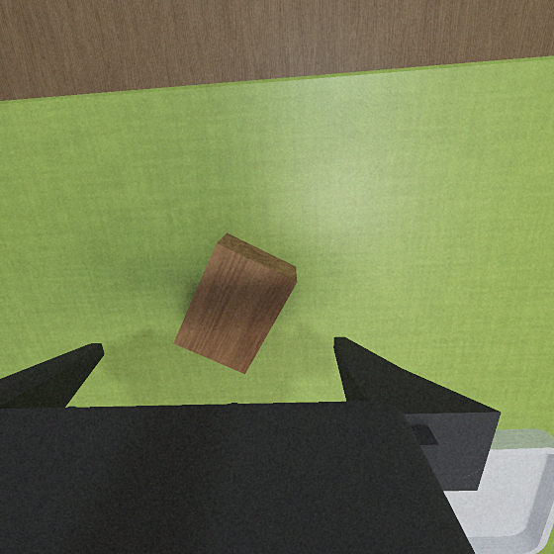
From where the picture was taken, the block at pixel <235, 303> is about 6.3 in away.
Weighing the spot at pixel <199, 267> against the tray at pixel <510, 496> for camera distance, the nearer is the spot at pixel <199, 267>.
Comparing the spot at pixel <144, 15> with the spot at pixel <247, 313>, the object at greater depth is the spot at pixel <144, 15>.
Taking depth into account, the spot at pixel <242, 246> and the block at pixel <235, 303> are 1.3 in apart.
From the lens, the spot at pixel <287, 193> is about 6.5 in away.
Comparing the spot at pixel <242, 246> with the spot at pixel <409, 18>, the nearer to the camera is the spot at pixel <242, 246>.
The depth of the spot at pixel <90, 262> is 7.2 in.
